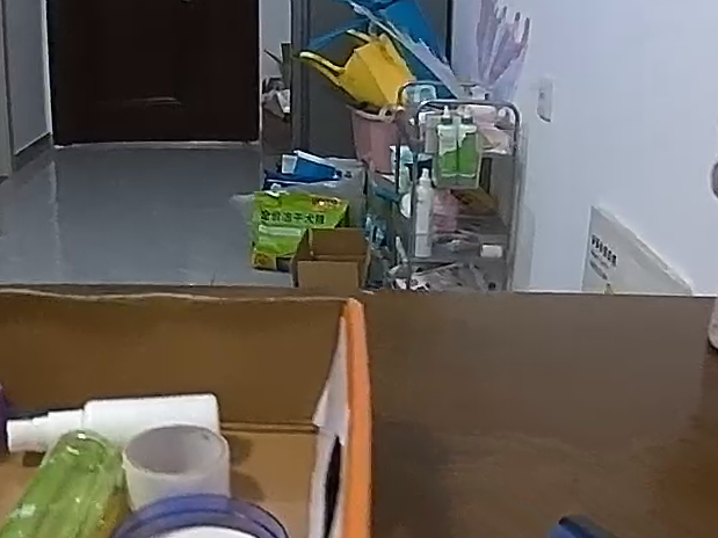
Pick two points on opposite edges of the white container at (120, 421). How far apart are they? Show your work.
Real span: about 9.6 cm
Opposite edges: (7, 431), (218, 413)
Span in pixels = sqrt((218 - 7)^2 + (431 - 413)^2) = 212 px
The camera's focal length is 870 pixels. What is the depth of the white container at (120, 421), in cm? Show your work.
Depth = focal length * real span / span in pixels = 870 * 9.6 / 212 = 39.4 cm
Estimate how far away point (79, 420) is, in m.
0.38
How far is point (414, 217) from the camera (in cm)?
203.9
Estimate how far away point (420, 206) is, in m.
2.00
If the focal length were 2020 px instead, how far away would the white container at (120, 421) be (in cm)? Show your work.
Depth = focal length * real span / span in pixels = 2020 * 9.6 / 212 = 91.5 cm
